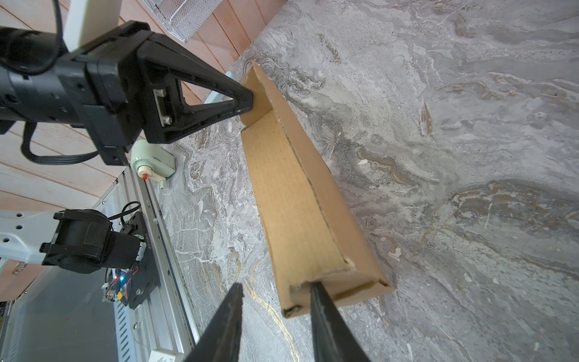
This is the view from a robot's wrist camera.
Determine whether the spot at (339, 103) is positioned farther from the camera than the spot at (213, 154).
no
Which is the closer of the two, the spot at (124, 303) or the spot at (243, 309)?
the spot at (243, 309)
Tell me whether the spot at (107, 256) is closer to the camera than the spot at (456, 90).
no
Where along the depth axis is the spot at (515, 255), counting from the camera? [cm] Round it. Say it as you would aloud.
nineteen centimetres
